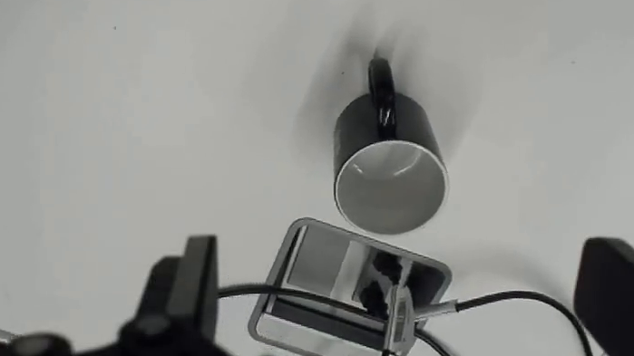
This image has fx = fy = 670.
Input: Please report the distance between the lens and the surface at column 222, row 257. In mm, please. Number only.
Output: 632
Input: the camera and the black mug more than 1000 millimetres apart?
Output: no
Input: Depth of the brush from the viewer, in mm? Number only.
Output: not found
